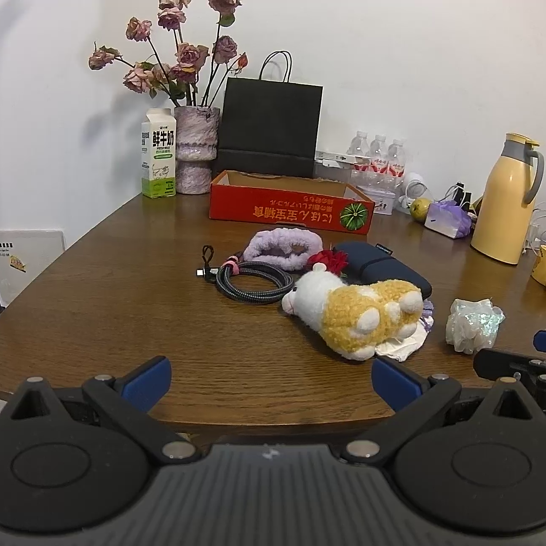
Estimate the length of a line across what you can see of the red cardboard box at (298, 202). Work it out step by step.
Actual size ≈ 31.9 cm
Opposite edges: (210, 193), (372, 210)
Size in pixels = √((372 − 210)² + (210 − 193)²) = 163 px
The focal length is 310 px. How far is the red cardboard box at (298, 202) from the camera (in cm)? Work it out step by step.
Depth = focal length × actual size / size in pixels = 310 × 31.9 / 163 = 60.7 cm
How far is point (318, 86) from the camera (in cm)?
68.3
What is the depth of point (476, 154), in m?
0.880
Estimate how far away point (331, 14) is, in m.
0.670
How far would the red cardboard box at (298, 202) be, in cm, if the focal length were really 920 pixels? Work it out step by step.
Depth = focal length × actual size / size in pixels = 920 × 31.9 / 163 = 180.0 cm
